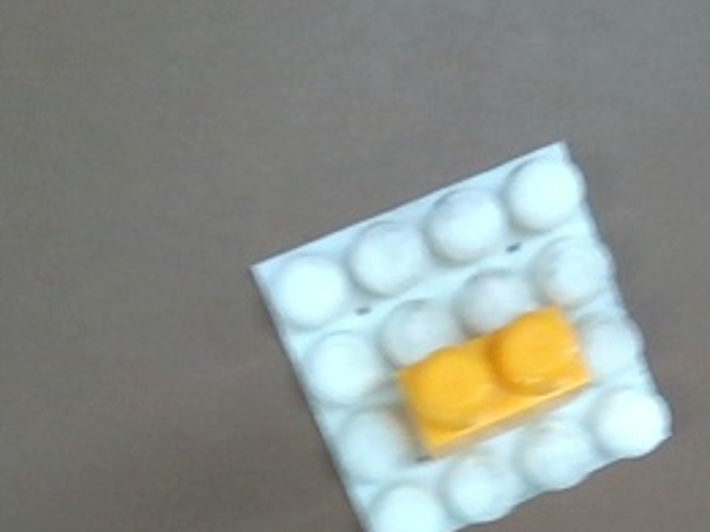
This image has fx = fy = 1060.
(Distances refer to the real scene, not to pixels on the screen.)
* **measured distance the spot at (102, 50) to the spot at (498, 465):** 21.3 cm
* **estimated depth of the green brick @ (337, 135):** not found
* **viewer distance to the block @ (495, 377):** 36.0 cm
